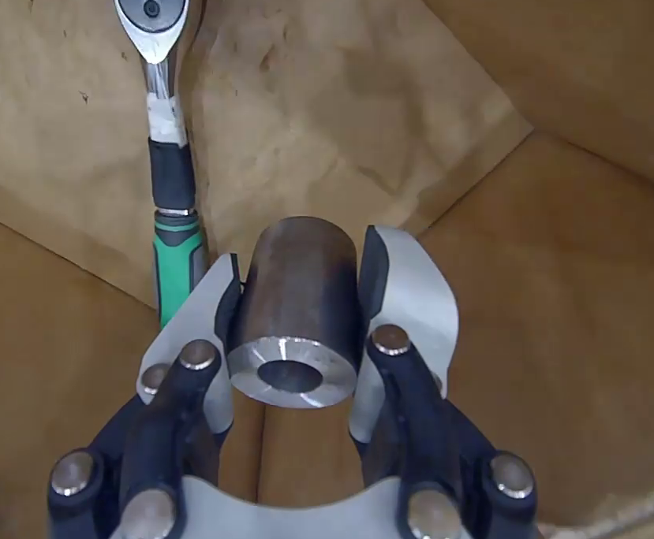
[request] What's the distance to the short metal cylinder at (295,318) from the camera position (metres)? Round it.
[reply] 0.10 m.
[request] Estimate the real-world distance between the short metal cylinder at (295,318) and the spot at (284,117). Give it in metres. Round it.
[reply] 0.12 m.
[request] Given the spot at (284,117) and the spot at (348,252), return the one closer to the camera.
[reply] The spot at (348,252).
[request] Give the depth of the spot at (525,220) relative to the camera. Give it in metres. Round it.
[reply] 0.17 m.
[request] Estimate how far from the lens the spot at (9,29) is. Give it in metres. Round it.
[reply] 0.15 m.
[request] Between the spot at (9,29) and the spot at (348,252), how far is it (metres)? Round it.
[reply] 0.18 m.
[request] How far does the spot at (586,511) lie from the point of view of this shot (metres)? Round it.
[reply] 0.10 m.
